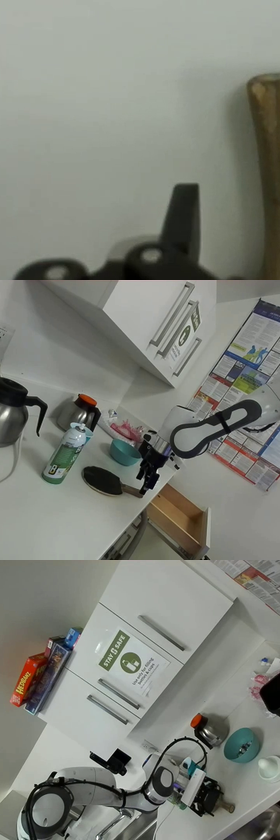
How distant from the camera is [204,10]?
0.190m

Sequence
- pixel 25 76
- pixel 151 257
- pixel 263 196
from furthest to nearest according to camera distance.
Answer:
pixel 25 76 > pixel 263 196 > pixel 151 257

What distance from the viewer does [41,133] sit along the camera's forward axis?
21.8cm

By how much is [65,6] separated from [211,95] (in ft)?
0.205

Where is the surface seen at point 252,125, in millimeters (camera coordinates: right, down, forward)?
(42, -6, 196)

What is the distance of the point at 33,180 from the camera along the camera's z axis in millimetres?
224

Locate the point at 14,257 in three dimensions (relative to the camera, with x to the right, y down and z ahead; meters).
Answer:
(-0.051, 0.050, 0.236)

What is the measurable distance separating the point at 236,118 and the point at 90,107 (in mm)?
56

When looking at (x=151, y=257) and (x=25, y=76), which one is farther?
(x=25, y=76)

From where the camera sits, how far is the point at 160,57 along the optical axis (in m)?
0.199

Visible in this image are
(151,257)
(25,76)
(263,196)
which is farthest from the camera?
(25,76)

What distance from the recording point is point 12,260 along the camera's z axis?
0.776ft

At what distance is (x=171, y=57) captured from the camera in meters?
0.198

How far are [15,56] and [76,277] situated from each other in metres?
0.124

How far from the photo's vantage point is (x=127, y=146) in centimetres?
21.1

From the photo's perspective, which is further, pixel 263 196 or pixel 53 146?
pixel 53 146

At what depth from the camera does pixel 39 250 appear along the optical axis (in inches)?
9.15

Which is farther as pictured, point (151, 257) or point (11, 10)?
point (11, 10)

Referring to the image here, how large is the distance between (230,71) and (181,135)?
0.032m

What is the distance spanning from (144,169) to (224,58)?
0.054 metres

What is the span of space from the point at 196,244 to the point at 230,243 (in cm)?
8.2

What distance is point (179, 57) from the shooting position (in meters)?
0.197

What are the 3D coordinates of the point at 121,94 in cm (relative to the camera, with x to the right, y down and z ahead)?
(-0.6, -1.7, 20.6)
